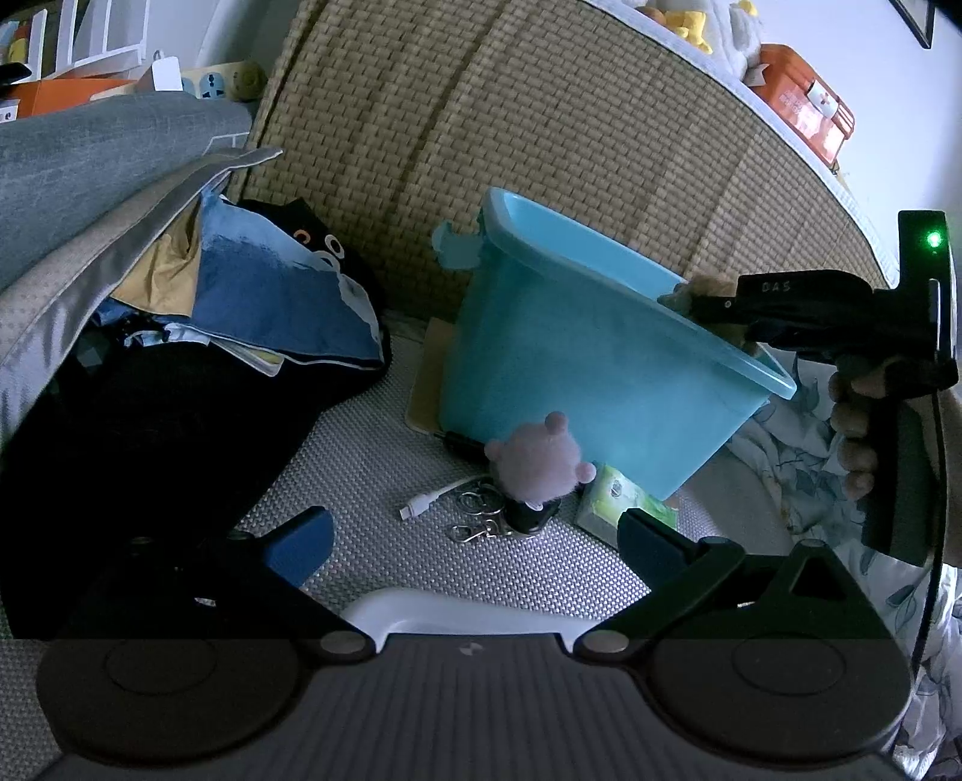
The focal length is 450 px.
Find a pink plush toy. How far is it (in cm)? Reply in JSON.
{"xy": [539, 465], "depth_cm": 25.5}
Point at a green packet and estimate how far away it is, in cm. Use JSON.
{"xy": [612, 494], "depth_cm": 29.3}
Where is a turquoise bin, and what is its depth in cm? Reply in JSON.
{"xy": [563, 324], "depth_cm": 25.2}
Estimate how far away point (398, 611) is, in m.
0.18
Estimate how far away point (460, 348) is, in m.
0.32
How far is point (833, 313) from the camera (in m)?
0.18
